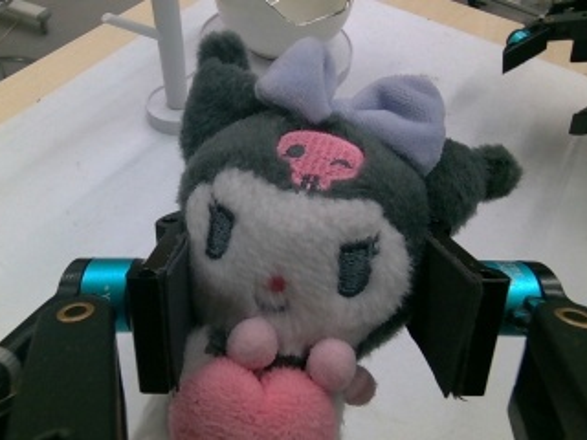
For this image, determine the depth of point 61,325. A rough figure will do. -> 6 centimeters
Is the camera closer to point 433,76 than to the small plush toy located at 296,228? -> No
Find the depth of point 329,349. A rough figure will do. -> 8 centimeters
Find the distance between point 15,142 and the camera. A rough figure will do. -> 32 centimeters
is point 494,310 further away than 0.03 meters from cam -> Yes
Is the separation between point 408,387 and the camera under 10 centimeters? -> No
